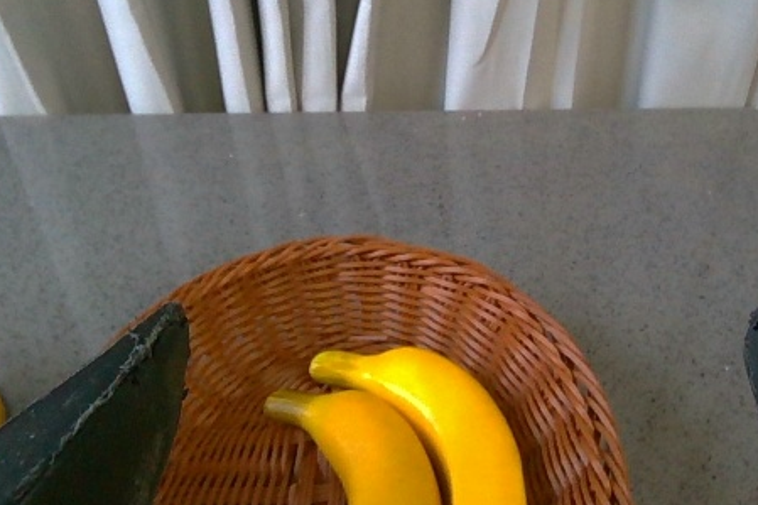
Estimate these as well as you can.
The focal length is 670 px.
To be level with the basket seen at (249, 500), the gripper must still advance 11.9 cm.
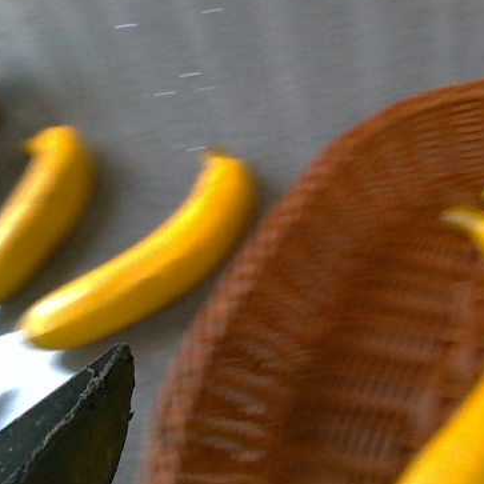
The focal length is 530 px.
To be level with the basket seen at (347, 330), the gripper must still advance 13.3 cm.
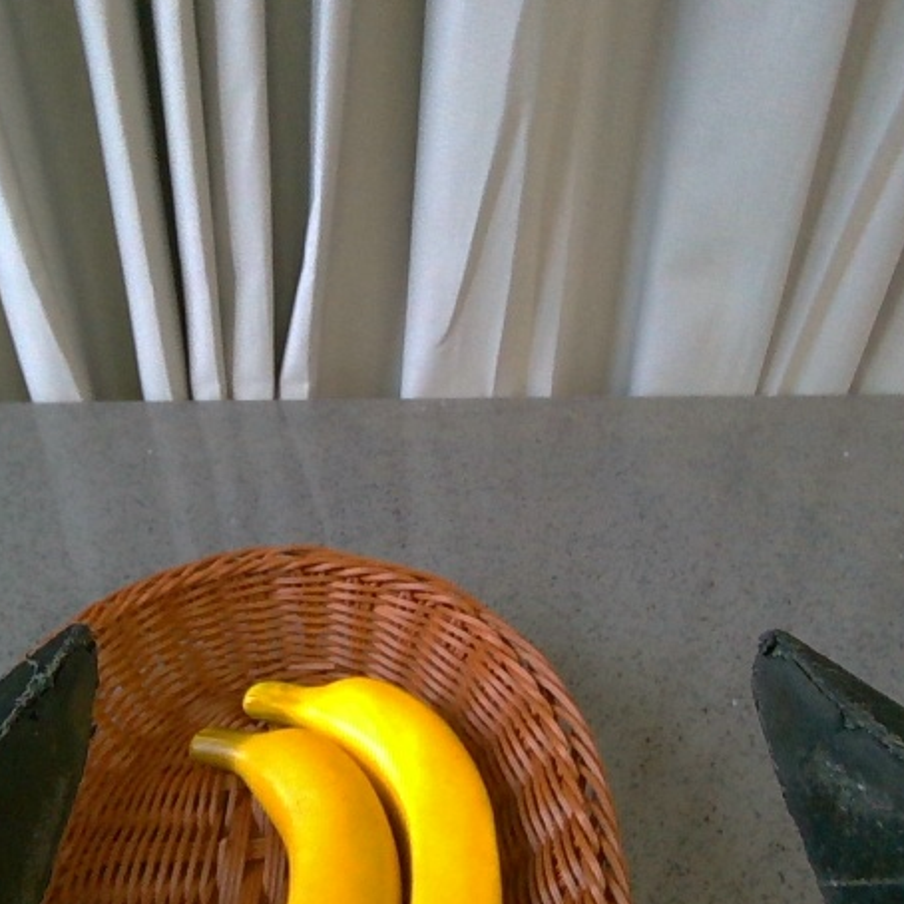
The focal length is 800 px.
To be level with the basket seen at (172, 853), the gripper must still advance 12.2 cm.
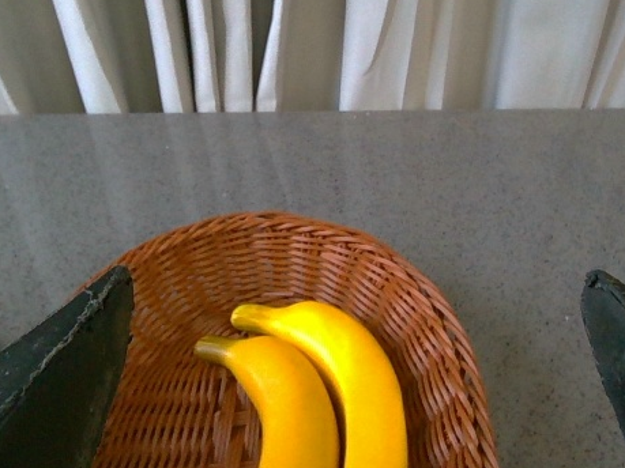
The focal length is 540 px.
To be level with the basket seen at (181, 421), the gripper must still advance 12.2 cm.
